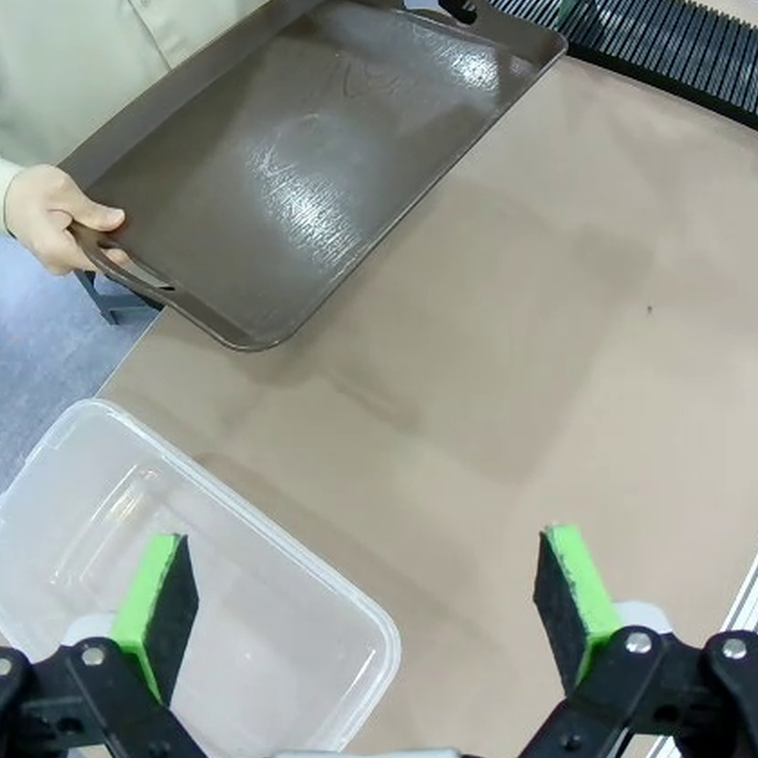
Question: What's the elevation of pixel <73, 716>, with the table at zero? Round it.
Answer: ~0.44 meters.

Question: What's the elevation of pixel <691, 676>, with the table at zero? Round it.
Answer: ~0.42 meters.

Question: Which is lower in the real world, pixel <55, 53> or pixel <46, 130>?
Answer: Pixel <46, 130>.

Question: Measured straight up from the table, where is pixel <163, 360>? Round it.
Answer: ~0.00 meters.

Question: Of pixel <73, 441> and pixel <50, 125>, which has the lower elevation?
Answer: Pixel <73, 441>.

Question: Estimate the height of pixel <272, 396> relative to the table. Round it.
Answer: ~0.00 meters.

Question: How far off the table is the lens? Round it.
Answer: ~0.53 meters.

